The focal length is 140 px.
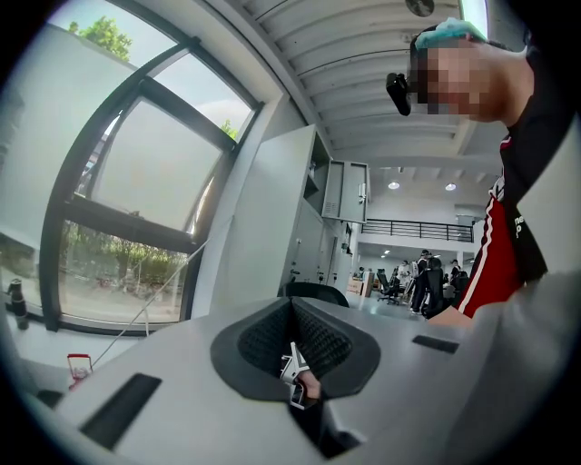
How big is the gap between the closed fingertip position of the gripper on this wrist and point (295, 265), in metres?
0.464

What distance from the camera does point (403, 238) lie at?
17.040 feet

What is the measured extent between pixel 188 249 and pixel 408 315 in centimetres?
432.1

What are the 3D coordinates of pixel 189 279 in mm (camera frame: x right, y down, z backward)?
(-722, 344, -820)

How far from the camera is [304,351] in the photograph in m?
0.081

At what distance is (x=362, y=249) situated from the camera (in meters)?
6.295

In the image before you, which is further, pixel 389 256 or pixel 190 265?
pixel 389 256

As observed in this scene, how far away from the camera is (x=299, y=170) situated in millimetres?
600

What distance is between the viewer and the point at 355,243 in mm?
6018

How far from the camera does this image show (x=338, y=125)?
5.254ft

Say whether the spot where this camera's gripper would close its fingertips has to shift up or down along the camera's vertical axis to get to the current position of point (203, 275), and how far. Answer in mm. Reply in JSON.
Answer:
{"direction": "down", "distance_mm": 239}

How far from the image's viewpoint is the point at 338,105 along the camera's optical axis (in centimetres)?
130.7

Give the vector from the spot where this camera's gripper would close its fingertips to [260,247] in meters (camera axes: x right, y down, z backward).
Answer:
(-0.143, 0.018, -0.478)

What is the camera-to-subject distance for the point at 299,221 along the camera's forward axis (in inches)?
22.21

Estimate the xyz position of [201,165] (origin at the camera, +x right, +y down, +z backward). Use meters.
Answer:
(-0.708, -0.515, -0.913)

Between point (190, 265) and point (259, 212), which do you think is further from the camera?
point (190, 265)

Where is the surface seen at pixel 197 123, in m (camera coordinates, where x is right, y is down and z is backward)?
(-0.679, -0.786, -0.731)

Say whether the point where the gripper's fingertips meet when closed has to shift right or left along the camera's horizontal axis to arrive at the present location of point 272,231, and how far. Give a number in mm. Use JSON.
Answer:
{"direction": "left", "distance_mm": 85}

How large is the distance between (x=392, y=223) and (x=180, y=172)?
7433 millimetres

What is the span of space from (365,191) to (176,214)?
4.319 feet

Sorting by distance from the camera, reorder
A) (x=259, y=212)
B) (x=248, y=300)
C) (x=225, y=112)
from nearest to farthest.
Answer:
(x=248, y=300)
(x=259, y=212)
(x=225, y=112)

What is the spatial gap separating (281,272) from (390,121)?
2.180m

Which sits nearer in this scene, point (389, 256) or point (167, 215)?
point (167, 215)

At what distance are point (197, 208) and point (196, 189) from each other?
15.0cm

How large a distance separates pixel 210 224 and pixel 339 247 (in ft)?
3.519

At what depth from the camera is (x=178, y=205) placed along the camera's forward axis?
840 millimetres

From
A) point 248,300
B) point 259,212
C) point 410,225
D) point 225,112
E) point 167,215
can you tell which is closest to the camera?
point 248,300
